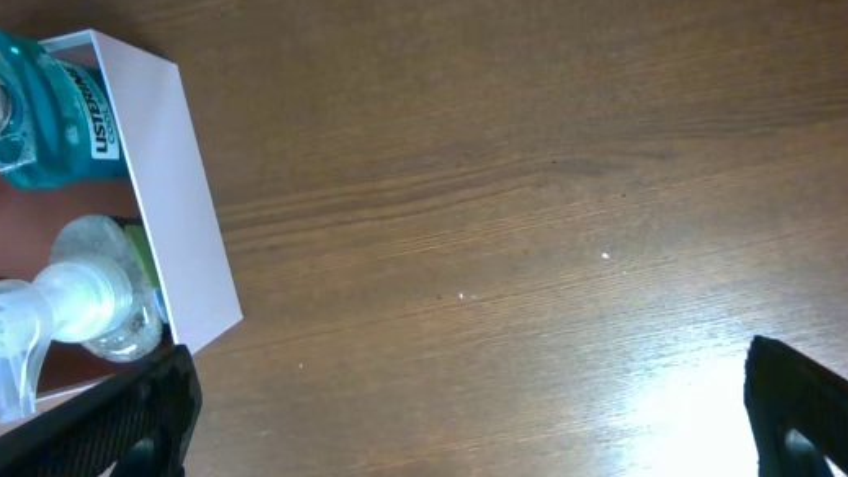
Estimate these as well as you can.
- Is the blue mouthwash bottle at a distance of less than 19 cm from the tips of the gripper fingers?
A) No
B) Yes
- A
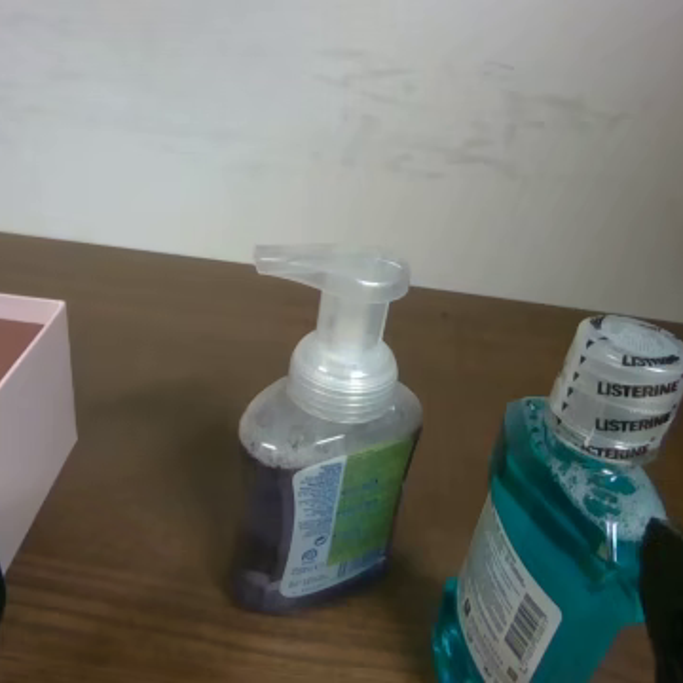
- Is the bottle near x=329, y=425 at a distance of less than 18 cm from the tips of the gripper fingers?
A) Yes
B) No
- A
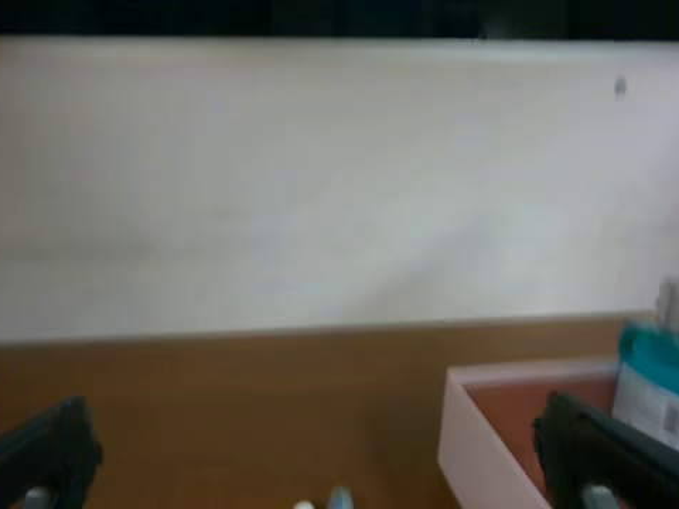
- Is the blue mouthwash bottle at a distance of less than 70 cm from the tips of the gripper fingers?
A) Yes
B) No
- A
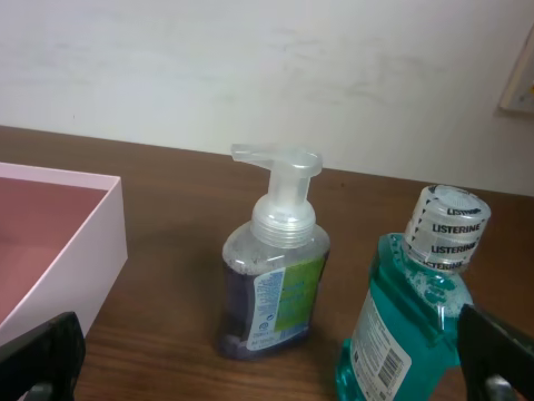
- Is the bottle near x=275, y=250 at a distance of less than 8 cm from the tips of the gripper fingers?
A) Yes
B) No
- B
